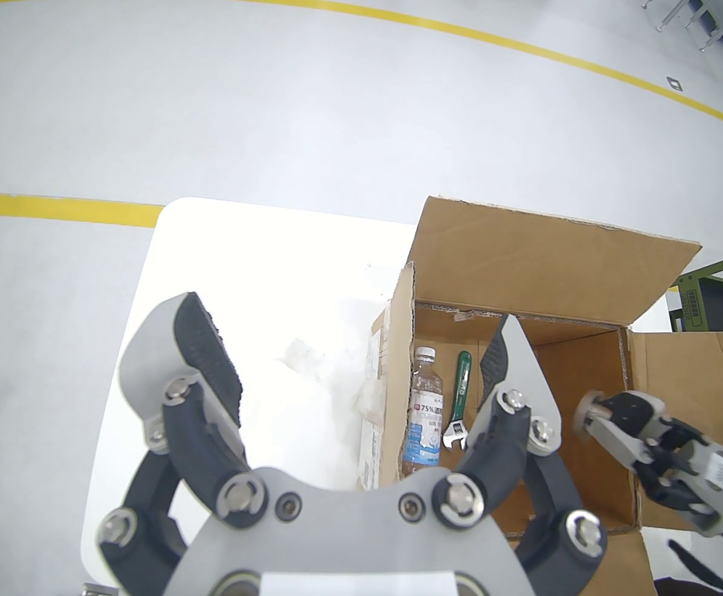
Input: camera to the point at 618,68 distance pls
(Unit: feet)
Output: 5.9 ft
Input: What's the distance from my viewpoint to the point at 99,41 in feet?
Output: 4.2 ft
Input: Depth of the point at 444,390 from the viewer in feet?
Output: 1.5 ft
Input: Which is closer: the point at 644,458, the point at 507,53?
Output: The point at 644,458
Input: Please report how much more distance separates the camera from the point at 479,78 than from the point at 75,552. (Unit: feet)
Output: 2.6 ft
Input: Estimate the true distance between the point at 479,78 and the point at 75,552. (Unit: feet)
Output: 8.7 ft
